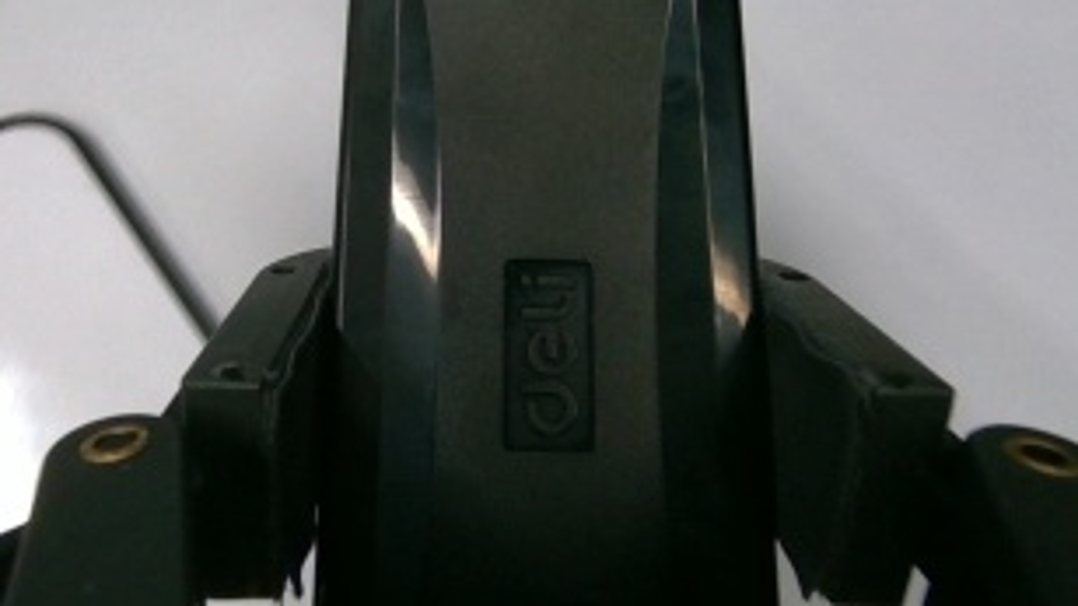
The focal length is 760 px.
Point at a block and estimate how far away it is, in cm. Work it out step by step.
Location: (540, 264)
Edge pixels: (337, 269), (750, 269)
Apparent size = 750 − 337 = 413 px
True size ≈ 4.2 cm
Distance from the camera = focal length × true size ÷ apparent size = 760 × 4.2 ÷ 413 = 7.7 cm
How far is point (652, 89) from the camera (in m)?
0.081
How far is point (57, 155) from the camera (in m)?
0.193
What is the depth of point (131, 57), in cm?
20.8
